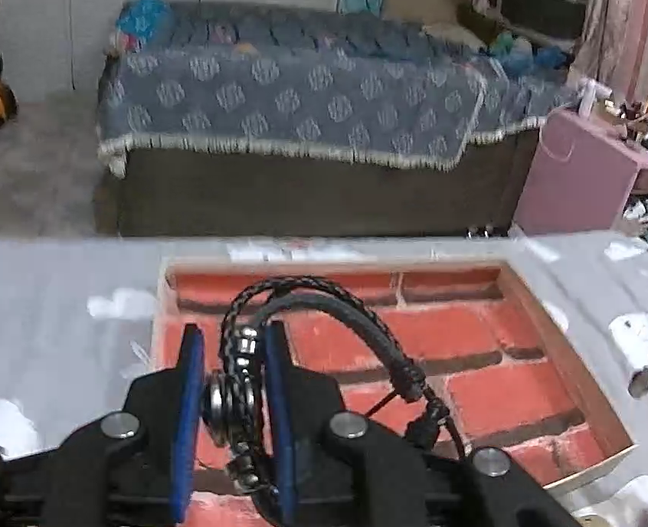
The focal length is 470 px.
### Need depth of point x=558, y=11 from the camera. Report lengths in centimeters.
254.5 centimetres

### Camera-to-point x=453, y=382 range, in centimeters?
36.1 centimetres

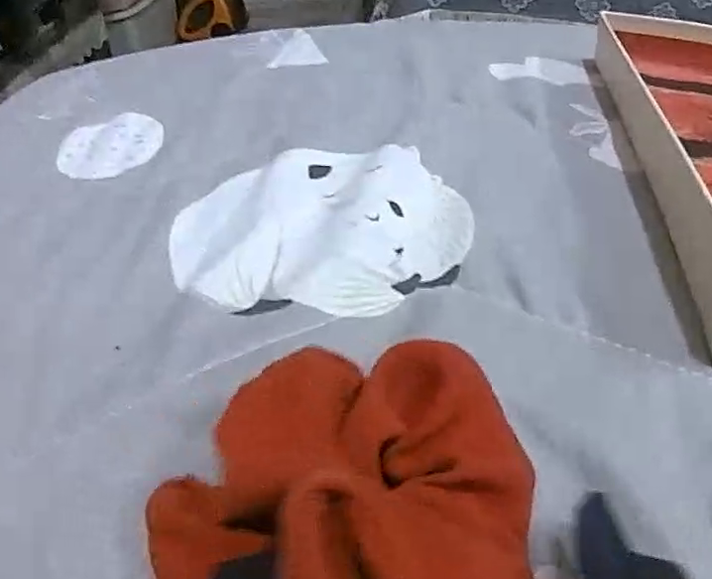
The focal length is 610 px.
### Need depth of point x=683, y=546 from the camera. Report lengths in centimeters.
11.7 centimetres

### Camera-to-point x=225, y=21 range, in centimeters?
273.8 centimetres

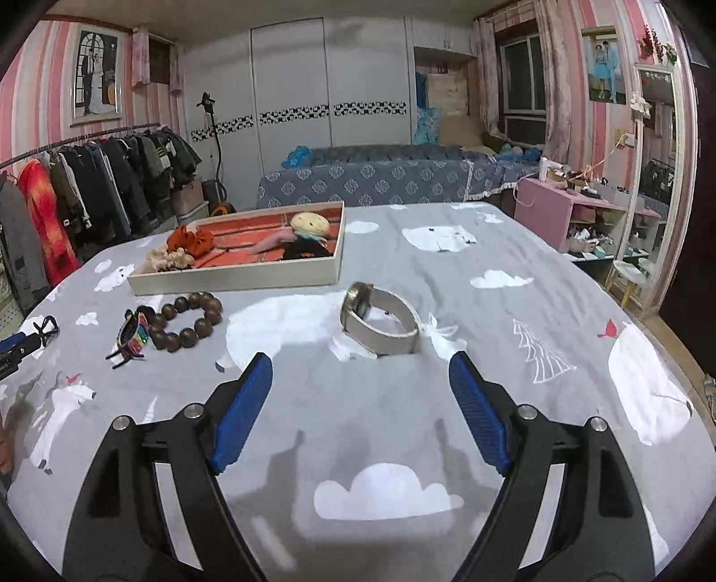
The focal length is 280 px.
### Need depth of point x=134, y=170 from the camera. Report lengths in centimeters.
140.3 centimetres

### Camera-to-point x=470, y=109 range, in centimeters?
299.5 centimetres

